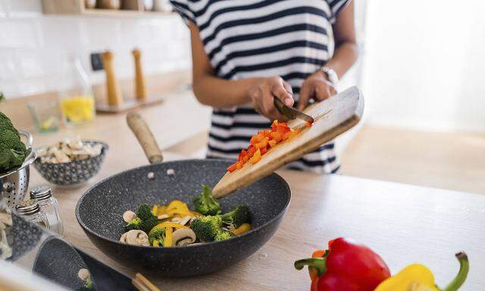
<question>What's the distance from my viewpoint to the patterned ceramic bowl at (x=73, y=168)?</question>
<answer>Approximately 36.8 inches.</answer>
<question>The glass jar at (x=76, y=95) further away than the bowl of sliced mushrooms at (x=70, y=161)? True or false?</question>
<answer>True</answer>
<question>From the camera's viewpoint, is point (x=402, y=248) closer in than the wooden pepper mill at (x=111, y=80)? True or false?</question>
<answer>True</answer>
<question>Point (x=201, y=94): how much farther than point (x=403, y=233)?</question>
<answer>14.8 inches.</answer>
<question>How far is point (x=111, y=41) from me, looking through this camera?</question>
<answer>68.8 inches, roughly.</answer>
<question>What is the Euclidean distance between the patterned ceramic bowl at (x=73, y=168) and the bowl of sliced mushrooms at (x=70, y=161)?</question>
<answer>It comes to 1.2 inches.</answer>
